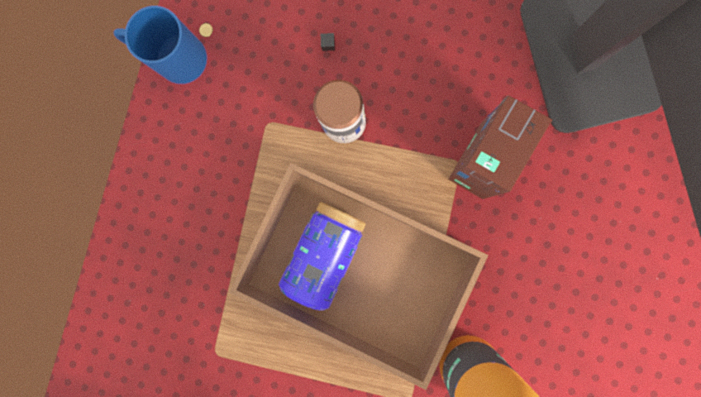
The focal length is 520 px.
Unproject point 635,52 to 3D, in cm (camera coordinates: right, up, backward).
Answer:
(42.5, 21.8, -76.9)

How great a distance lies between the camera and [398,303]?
77.4 centimetres

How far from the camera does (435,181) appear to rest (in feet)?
2.57

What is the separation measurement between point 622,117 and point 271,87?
0.53 metres

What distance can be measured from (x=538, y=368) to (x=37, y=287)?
1.35m

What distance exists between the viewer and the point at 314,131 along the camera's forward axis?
79.9 cm

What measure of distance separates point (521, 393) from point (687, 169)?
333 mm

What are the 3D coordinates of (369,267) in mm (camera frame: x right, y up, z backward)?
(28, -104, -780)

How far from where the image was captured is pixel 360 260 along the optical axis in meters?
0.78

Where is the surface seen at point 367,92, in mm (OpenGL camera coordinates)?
(26, 164, -799)

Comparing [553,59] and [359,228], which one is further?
[553,59]

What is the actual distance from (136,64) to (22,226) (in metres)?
0.56

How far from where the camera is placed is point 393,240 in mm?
780

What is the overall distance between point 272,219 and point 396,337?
0.26 meters

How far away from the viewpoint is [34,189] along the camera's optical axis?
147.2cm

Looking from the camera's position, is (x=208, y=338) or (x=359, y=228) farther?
(x=208, y=338)

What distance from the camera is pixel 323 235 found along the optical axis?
2.321ft

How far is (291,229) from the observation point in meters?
0.79

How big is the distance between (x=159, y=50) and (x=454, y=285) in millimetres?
586

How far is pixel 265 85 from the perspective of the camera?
80.8 cm

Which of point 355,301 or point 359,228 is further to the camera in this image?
point 355,301
